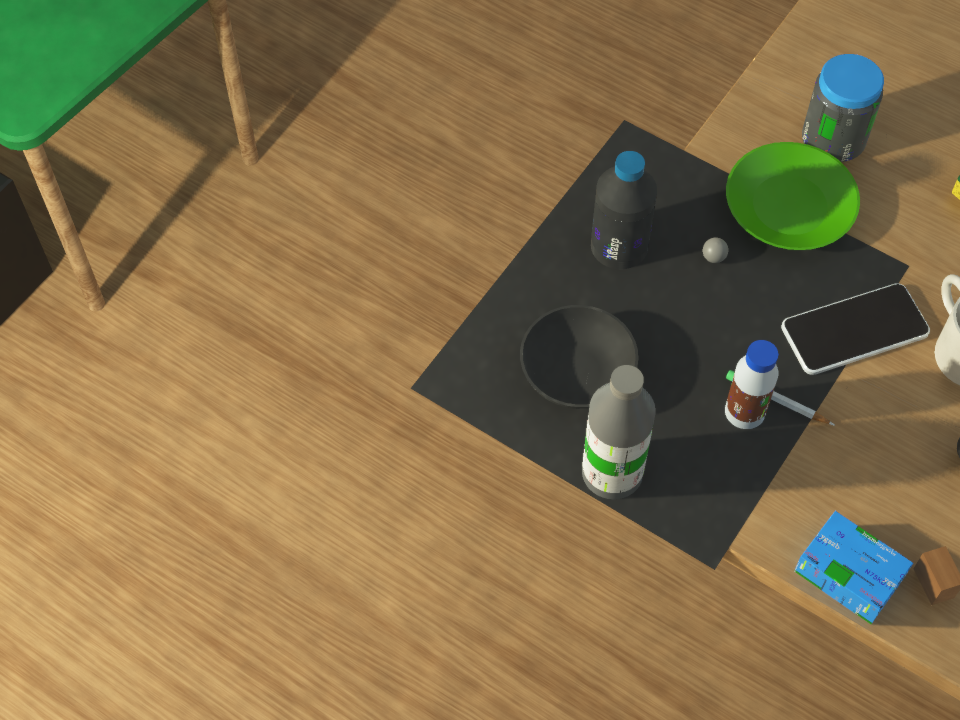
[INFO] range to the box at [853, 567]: 4.9 ft
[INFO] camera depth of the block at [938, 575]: 4.9 ft
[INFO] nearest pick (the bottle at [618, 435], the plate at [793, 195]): The bottle
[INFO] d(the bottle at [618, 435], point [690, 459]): 0.5 ft
